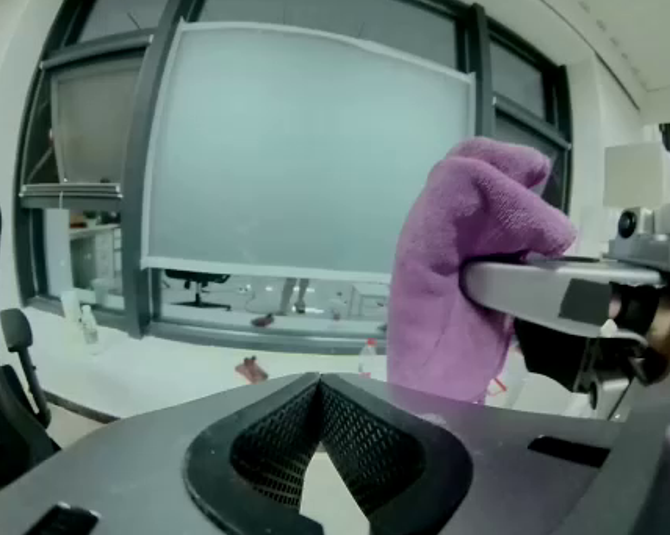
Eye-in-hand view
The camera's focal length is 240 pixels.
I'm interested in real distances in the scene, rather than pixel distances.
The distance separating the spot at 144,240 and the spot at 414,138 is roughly 145.4cm.
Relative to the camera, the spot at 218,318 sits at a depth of 136.5cm.
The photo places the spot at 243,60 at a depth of 84.9cm.
